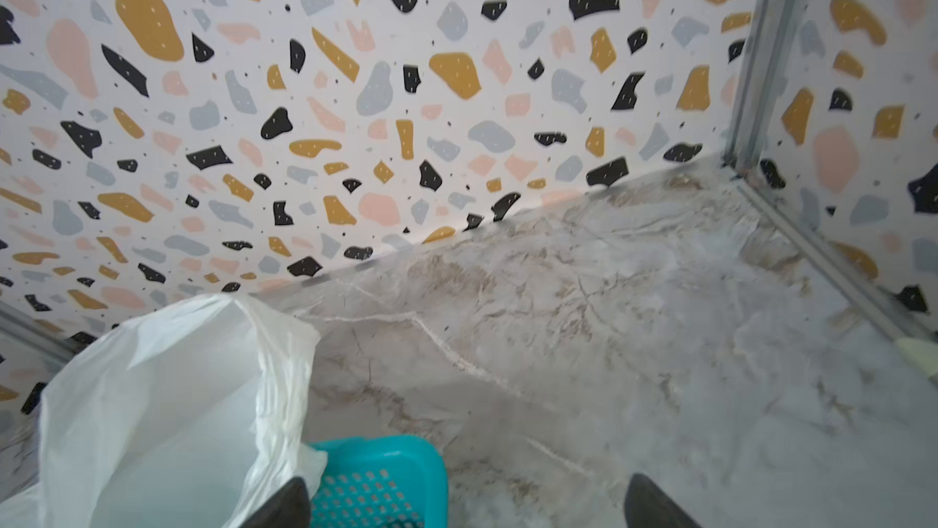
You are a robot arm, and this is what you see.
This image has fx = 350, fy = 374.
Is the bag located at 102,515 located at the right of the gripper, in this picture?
No
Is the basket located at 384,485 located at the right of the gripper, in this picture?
No
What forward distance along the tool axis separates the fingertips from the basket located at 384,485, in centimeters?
10.2 cm
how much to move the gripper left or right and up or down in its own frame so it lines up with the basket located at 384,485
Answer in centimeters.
5.7 cm left, 13.5 cm down
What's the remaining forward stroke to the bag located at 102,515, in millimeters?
75 mm
